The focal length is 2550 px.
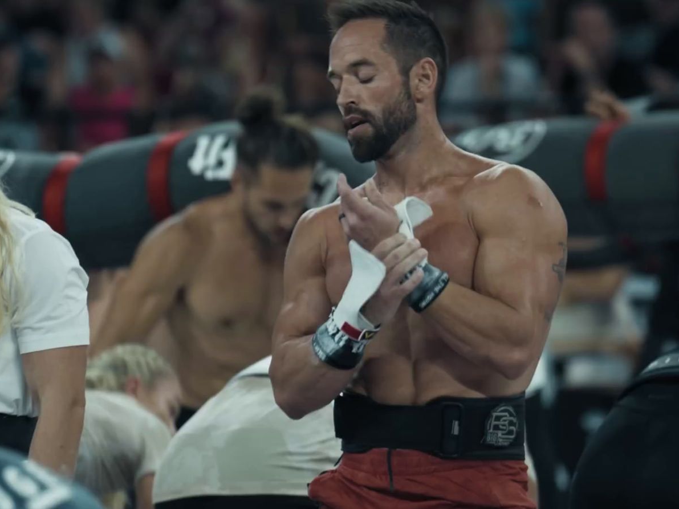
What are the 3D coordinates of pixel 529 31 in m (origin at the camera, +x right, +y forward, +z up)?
(1.11, 14.86, 1.30)

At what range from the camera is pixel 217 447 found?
5672mm

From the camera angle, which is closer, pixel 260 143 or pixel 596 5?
pixel 260 143

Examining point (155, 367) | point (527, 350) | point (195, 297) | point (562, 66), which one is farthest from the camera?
point (562, 66)

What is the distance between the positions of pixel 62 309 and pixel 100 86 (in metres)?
9.82

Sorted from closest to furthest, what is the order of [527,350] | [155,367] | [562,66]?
[527,350]
[155,367]
[562,66]

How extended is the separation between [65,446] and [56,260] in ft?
1.09

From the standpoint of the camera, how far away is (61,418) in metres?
4.46

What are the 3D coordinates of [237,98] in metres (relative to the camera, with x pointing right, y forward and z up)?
(-0.55, 13.85, 0.84)

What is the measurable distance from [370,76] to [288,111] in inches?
316

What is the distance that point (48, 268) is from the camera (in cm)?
451

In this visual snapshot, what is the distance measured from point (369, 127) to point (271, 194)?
10.4 feet

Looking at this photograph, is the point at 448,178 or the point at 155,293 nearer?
the point at 448,178

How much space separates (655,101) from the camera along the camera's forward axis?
1065 cm

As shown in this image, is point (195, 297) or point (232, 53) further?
point (232, 53)

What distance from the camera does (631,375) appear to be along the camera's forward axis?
12.6m

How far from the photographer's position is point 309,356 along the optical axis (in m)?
4.45

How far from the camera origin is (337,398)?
4776 mm

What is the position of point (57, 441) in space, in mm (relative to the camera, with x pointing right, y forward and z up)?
(-489, 4437, -324)

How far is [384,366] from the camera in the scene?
15.3ft

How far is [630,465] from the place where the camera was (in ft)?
18.2

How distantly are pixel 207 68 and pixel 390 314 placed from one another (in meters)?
10.7

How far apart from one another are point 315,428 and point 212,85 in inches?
347
